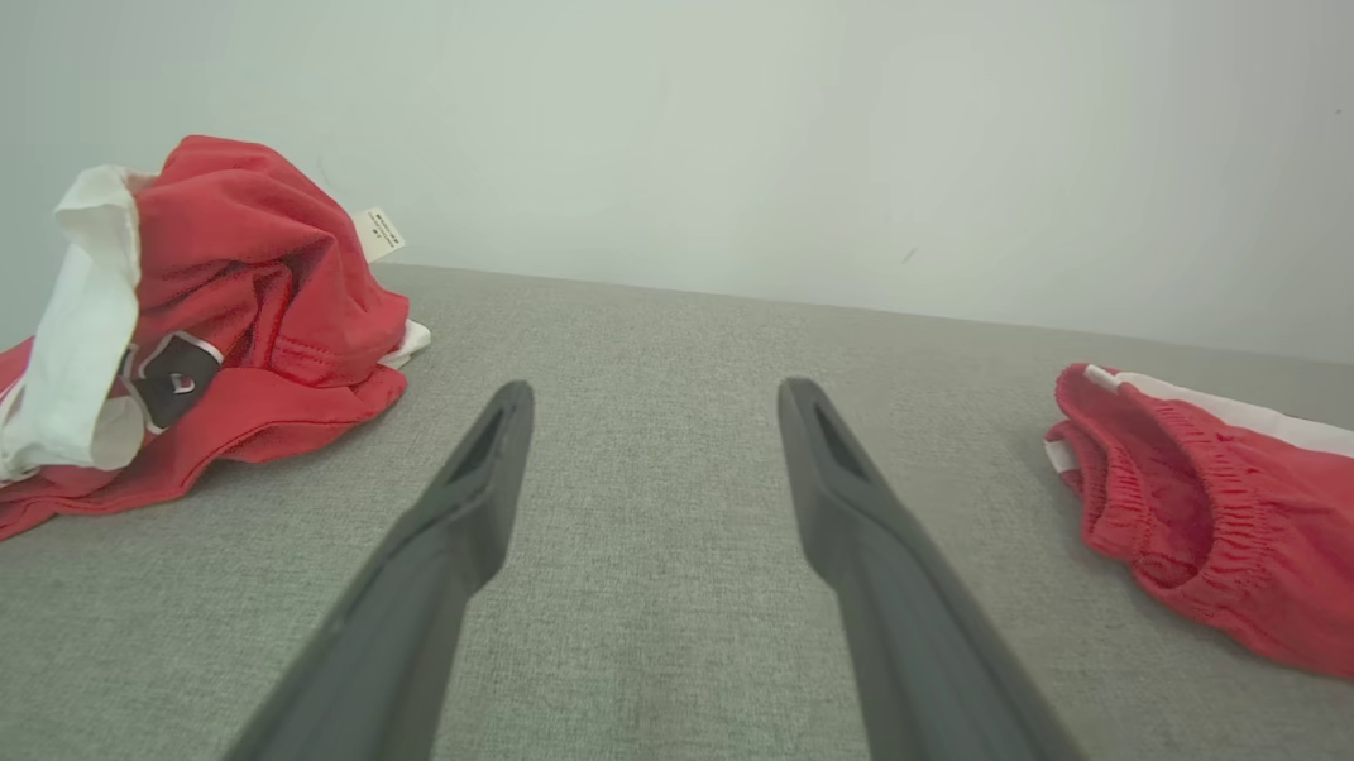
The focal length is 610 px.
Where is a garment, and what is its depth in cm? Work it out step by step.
Pixel: (223, 321)
Endpoints: (76, 179), (184, 491)
Apparent size = √((184 − 76)² + (491 − 179)²) = 330 px
True size ≈ 11.6 cm
Depth = focal length × true size ÷ apparent size = 610 × 11.6 ÷ 330 = 21.4 cm
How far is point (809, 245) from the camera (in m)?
0.606
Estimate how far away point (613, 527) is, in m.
0.240
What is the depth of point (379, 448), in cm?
26.7
